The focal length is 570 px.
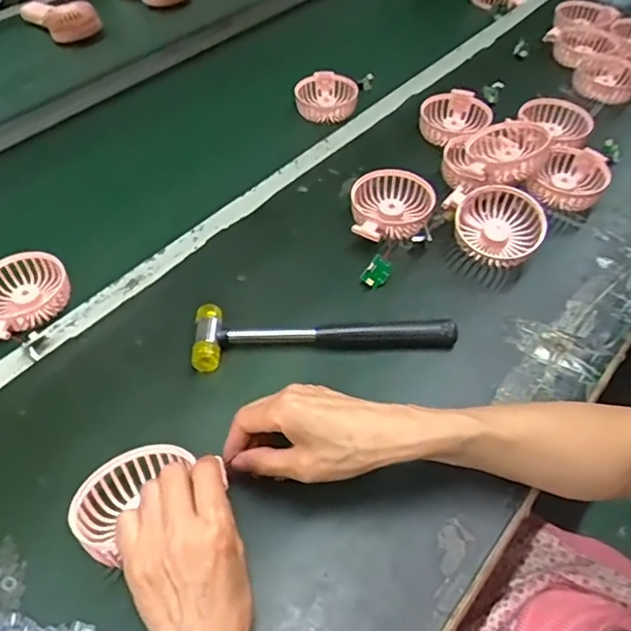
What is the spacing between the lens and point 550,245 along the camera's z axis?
627 millimetres

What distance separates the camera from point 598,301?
0.567 meters

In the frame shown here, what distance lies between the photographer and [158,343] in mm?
529

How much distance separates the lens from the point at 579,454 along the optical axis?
40.7 centimetres

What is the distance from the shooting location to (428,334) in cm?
52.4

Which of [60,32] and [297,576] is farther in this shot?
[60,32]

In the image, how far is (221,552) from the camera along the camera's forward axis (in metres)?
0.339

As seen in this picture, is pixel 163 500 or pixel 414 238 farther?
pixel 414 238

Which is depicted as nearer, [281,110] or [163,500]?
[163,500]

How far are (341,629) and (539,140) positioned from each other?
597mm

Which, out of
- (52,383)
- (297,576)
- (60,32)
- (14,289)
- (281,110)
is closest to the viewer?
(297,576)

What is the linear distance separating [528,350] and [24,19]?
1.041 metres

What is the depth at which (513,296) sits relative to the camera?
0.569m

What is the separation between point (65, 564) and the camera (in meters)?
0.409

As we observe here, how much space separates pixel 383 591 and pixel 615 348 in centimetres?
31.4

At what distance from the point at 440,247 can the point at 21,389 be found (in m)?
0.429

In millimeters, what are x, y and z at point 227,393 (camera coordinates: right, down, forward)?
(-77, 69, 504)

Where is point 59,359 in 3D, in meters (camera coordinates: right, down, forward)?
(-0.230, 0.040, 0.513)

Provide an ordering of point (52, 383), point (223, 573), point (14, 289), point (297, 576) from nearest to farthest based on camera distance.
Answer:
point (223, 573), point (297, 576), point (52, 383), point (14, 289)

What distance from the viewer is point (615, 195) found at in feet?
2.249

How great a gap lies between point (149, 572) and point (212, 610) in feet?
0.145

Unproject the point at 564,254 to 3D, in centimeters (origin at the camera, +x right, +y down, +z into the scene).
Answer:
(27.0, -6.7, 61.8)

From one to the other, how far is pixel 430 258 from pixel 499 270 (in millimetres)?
72
